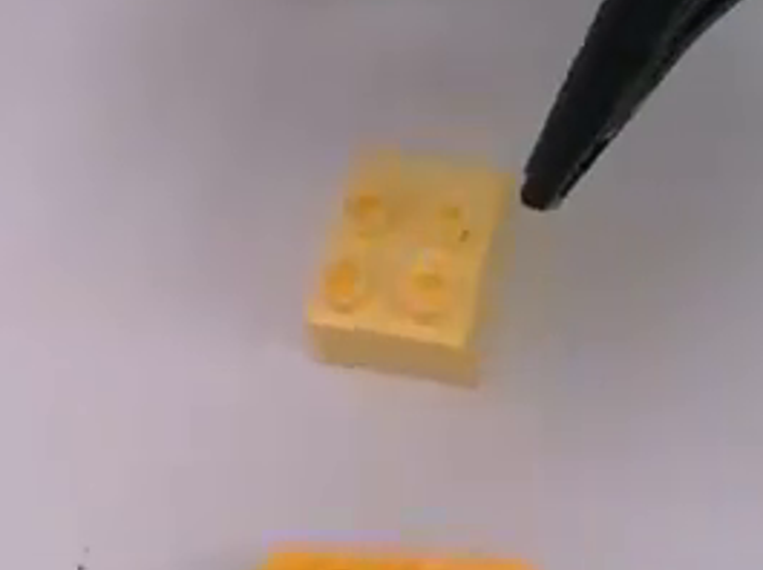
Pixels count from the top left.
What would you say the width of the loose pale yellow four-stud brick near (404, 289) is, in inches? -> 1.3
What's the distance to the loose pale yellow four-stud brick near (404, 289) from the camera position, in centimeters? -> 21.0
